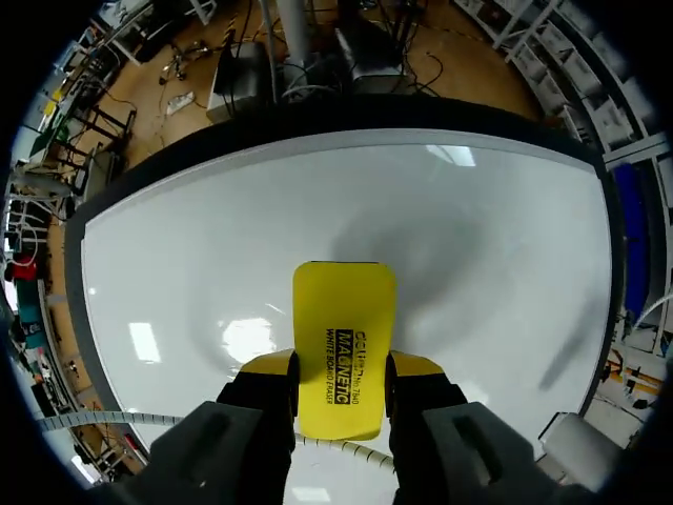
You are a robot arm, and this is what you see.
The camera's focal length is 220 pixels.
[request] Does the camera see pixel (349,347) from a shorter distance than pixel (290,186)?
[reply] Yes.
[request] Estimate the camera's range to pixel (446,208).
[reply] Approximately 16.1 cm.
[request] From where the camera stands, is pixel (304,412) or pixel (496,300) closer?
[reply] Pixel (304,412).
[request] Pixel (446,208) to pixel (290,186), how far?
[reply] Approximately 12.4 cm.
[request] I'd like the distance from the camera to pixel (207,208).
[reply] Approximately 16.1 cm.
